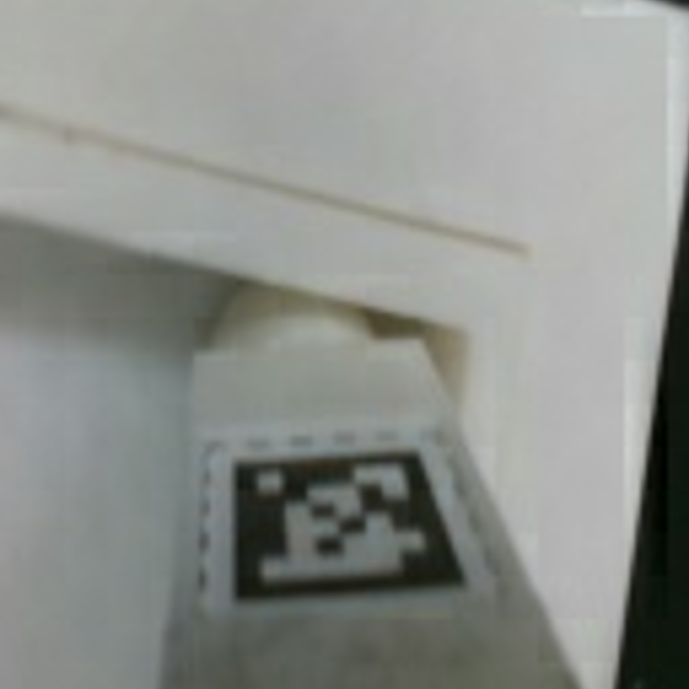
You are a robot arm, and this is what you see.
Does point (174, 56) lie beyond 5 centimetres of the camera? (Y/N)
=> Y
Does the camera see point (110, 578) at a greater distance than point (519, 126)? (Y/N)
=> Y
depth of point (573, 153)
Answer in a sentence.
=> From the viewpoint of this photo, point (573, 153) is 11.5 centimetres away.
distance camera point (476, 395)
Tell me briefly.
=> Judging by eye, point (476, 395) is 11.8 centimetres from the camera.
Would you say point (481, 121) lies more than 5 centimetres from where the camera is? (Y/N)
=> Y
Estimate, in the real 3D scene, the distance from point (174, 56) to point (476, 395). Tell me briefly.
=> The distance from point (174, 56) to point (476, 395) is 4.8 centimetres.
